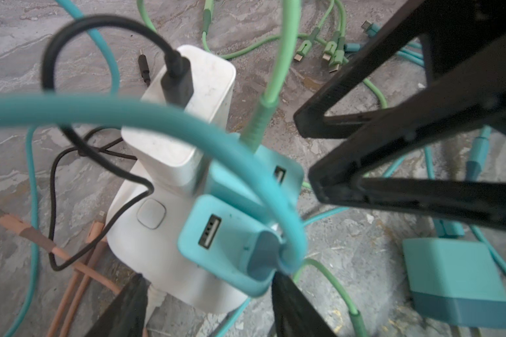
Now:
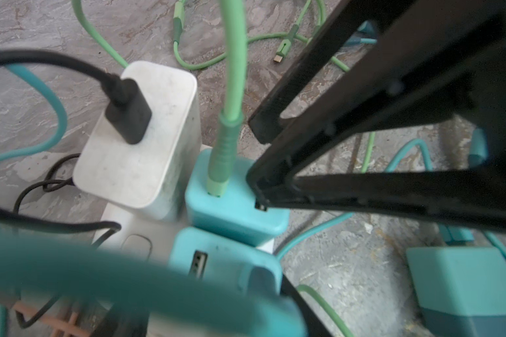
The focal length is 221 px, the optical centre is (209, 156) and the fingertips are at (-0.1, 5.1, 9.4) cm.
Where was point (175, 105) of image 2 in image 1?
[214, 88]
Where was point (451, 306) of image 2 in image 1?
[439, 289]
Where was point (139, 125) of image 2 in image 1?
[183, 98]
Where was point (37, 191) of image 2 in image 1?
[71, 155]
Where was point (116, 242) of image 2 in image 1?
[135, 208]
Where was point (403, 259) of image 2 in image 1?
[399, 249]
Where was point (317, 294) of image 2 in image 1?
[321, 266]
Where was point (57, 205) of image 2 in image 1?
[87, 170]
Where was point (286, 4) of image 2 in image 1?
[308, 7]
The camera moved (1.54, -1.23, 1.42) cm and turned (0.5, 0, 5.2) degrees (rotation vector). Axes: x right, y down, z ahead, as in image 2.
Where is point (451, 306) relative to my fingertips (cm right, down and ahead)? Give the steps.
In image 1: (439, 289)
Lens distortion: small
Corrected for the turn = (439, 289) rotated by (-0.5, 0, -5.2) degrees = (451, 270)
Parallax in y = 270 - 306 = -36 px
Pixels from centre = 270 - 156 = 114 px
Depth = (focal length * move down - pixels from centre * move ahead) / parallax = (221 * (-1.23) - 114 * 1.42) / (-36) = (-271.83 - 161.88) / (-36) = -433.71 / (-36) = 12.0 cm
Right of the camera: about 13.3 cm
Down from the camera: about 7.6 cm
From the fingertips = (right, down, depth) - fingertips = (13.3, 7.6, 12.0) - (-0.1, 5.1, 9.4) = (13.4, 2.5, 2.6) cm
If I closed now, would that point be between the fingertips? no
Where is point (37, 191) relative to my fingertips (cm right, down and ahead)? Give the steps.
In image 1: (71, 155)
Lens distortion: small
Corrected for the turn = (71, 155) rotated by (-0.5, 0, -5.2) degrees = (72, 169)
Parallax in x = 72 - 37 = 35 px
Pixels from centre = 72 - 209 = -137 px
Depth = (focal length * move right - pixels from centre * move ahead) / parallax = (221 * 1.54 - (-137) * 1.42) / 35 = (340.34 - (-194.54)) / 35 = 534.88 / 35 = 15.3 cm
Right of the camera: about -12.0 cm
Down from the camera: about 2.3 cm
From the fingertips = (right, down, depth) - fingertips = (-12.0, 2.3, 15.3) - (-0.1, 5.1, 9.4) = (-11.9, -2.8, 5.9) cm
If I closed now, would that point be between the fingertips? no
